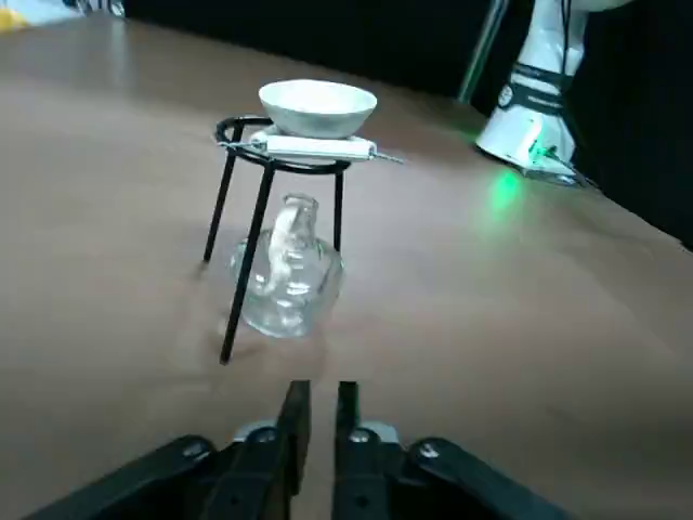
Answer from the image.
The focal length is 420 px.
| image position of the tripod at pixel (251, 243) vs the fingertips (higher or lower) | higher |
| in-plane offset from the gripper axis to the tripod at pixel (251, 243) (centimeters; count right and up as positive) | -4.7, 5.3 |
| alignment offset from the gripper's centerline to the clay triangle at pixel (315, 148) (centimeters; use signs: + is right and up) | -1.1, 10.4 |
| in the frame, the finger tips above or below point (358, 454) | above |
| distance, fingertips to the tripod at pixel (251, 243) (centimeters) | 10.9 |
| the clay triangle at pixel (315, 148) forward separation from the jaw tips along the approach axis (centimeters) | 8.3 |
